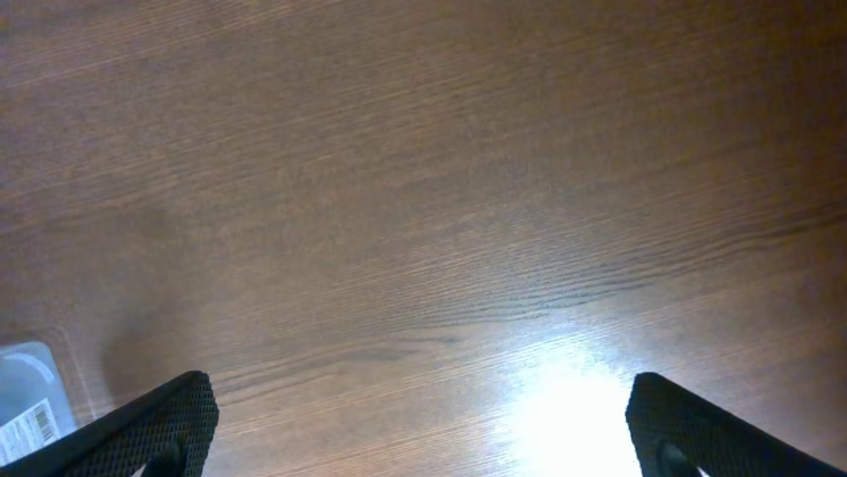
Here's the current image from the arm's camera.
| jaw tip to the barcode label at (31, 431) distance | 35.3 cm |
